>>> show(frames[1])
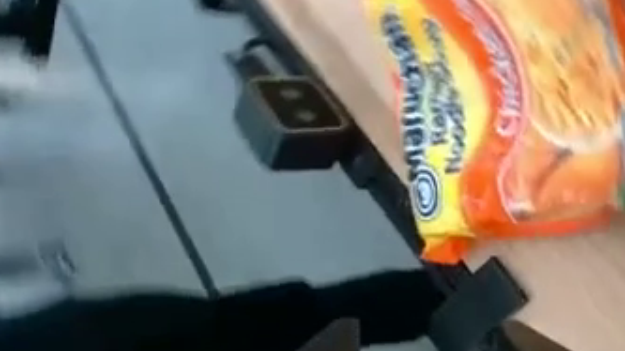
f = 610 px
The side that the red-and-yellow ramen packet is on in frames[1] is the right.
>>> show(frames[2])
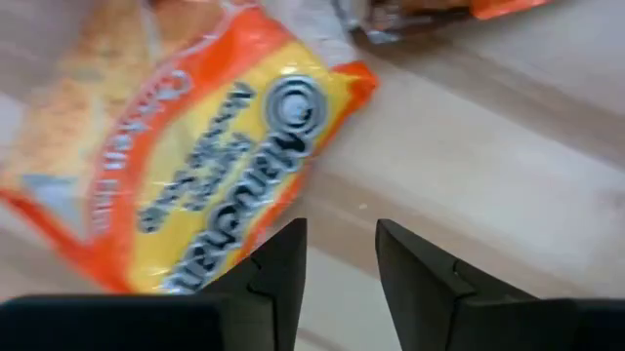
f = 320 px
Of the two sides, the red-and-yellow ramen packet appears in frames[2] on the left.
